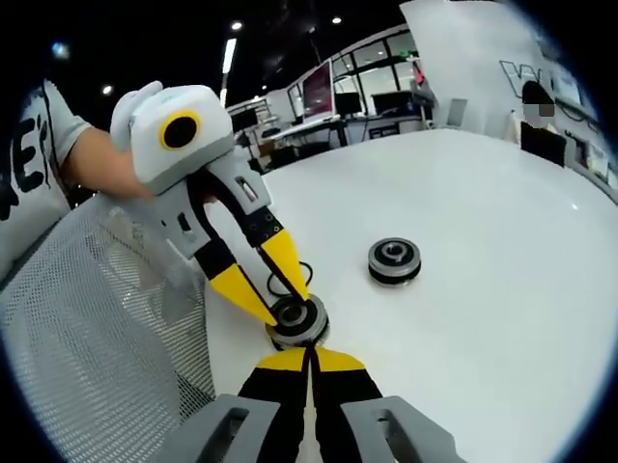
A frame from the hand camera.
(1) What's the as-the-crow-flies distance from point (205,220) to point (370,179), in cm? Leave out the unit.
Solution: 28.7
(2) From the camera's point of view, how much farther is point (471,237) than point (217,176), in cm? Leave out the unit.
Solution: 2.4
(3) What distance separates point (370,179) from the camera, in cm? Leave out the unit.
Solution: 33.4
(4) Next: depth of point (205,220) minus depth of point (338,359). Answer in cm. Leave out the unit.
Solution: 4.2
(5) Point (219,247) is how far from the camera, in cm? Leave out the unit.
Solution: 12.1
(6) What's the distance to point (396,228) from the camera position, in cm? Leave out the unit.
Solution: 20.3
